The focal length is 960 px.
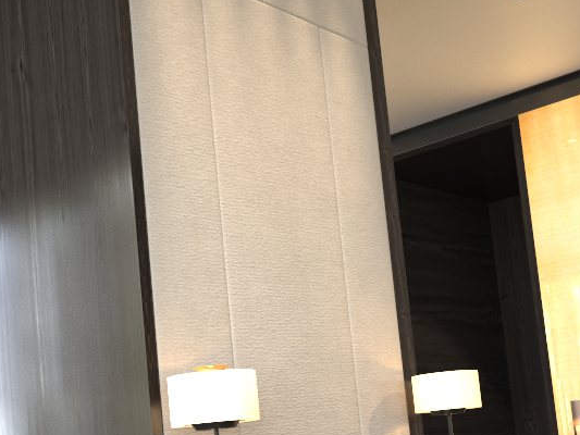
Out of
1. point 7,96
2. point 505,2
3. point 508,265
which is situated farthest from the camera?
point 508,265

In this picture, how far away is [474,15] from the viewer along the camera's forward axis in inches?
326

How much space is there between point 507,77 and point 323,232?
4.99m

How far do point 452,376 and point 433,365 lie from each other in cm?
650

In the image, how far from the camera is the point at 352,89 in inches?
231

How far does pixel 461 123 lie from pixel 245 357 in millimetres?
6526

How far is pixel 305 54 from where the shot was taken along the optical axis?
5590mm

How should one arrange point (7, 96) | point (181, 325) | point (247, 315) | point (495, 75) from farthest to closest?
point (495, 75)
point (7, 96)
point (247, 315)
point (181, 325)

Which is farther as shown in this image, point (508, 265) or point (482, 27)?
point (508, 265)

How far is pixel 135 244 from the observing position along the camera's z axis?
4.26 meters

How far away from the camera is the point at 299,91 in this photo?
5473mm

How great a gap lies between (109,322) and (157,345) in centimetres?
26

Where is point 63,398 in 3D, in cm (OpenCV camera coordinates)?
(-107, 85, 448)

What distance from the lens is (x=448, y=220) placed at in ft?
41.5

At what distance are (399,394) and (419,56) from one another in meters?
4.25

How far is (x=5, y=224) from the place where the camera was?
4.94m

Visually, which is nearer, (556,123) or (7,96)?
(7,96)

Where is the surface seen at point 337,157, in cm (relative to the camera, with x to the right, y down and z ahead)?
(27, -34, 562)

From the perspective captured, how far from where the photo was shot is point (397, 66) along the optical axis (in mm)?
9171

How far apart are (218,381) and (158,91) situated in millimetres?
1496

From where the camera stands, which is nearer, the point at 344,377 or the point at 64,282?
the point at 64,282

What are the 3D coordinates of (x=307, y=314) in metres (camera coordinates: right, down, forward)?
(0.09, 0.51, 5.08)

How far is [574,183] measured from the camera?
9656 mm
